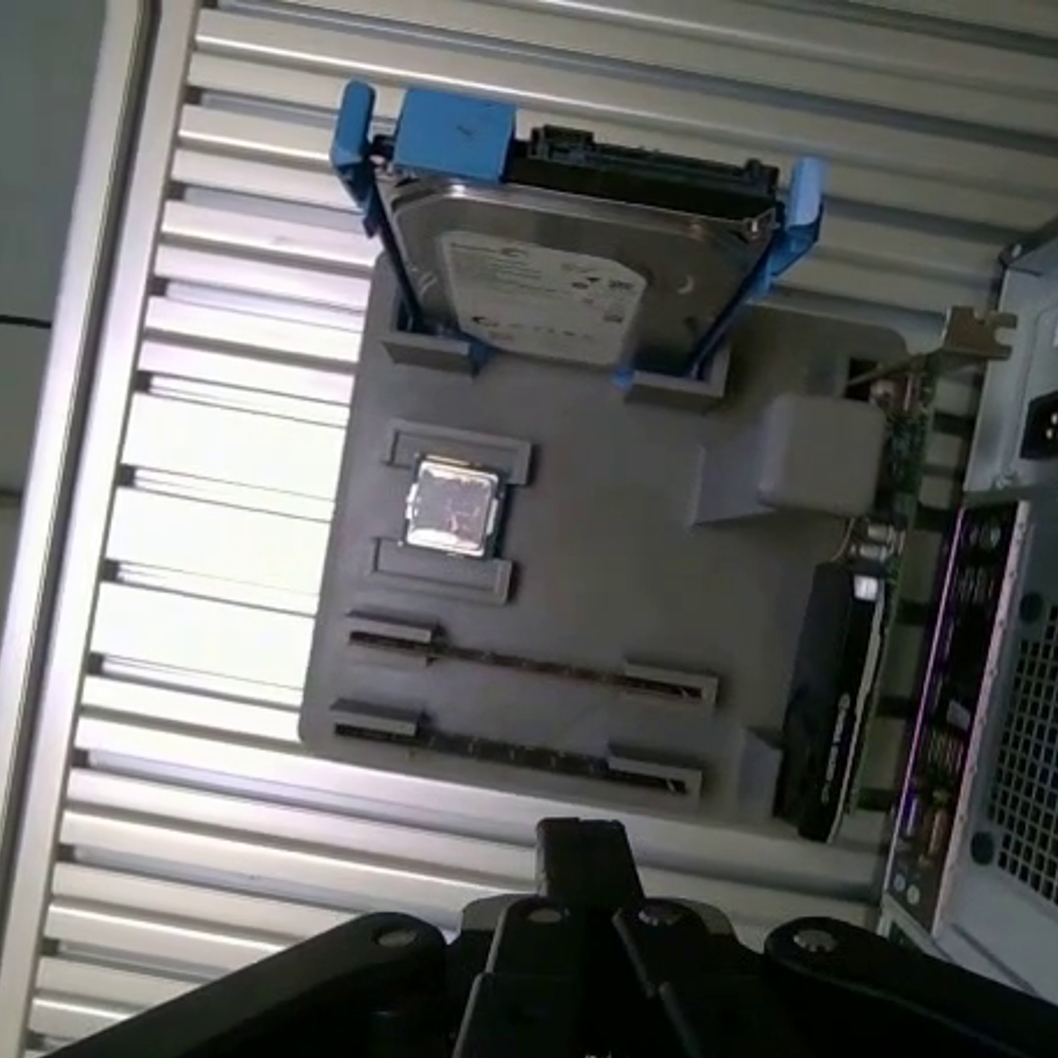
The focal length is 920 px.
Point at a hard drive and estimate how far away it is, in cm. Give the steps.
Pixel: (554, 244)
Edge pixels: (356, 202), (773, 278)
Span in pixels = sqrt((773 - 356)^2 + (278 - 202)^2) = 424 px
Physical span ≈ 11.2 cm
Depth = focal length * physical span / span in pixels = 920 * 11.2 / 424 = 24.3 cm
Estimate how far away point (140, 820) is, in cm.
37.6
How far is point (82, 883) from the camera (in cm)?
37.7
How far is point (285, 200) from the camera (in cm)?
37.3
